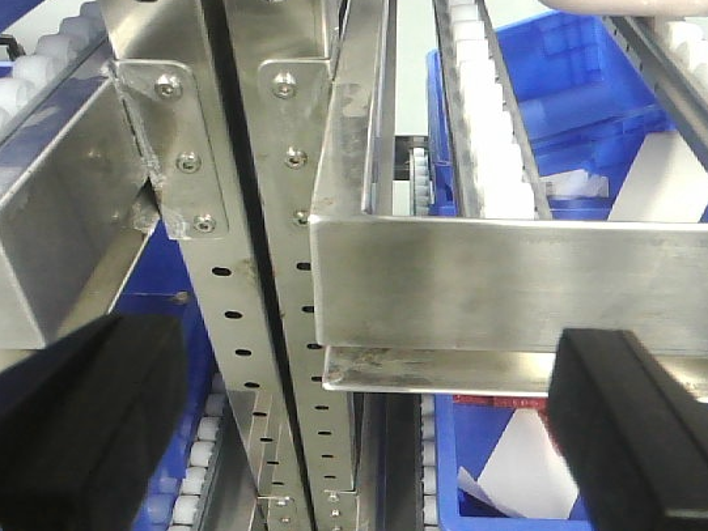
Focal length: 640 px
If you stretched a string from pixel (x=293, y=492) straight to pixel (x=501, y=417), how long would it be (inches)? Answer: 10.0 inches
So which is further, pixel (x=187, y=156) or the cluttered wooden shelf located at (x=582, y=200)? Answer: no cluttered wooden shelf visible
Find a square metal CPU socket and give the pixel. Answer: not in frame
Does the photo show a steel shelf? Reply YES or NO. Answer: YES
